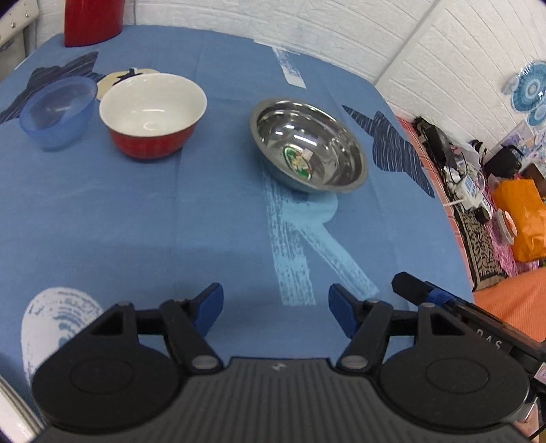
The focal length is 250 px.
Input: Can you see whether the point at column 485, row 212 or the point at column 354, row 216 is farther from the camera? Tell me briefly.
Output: The farther one is the point at column 485, row 212.
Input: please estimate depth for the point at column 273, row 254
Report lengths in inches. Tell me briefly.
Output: 9 inches from the camera.
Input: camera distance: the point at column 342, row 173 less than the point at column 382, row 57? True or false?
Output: true
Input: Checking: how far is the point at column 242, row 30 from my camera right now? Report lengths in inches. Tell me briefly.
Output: 18 inches, roughly.
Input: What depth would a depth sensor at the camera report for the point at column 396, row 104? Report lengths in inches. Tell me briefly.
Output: I'd estimate 28 inches.
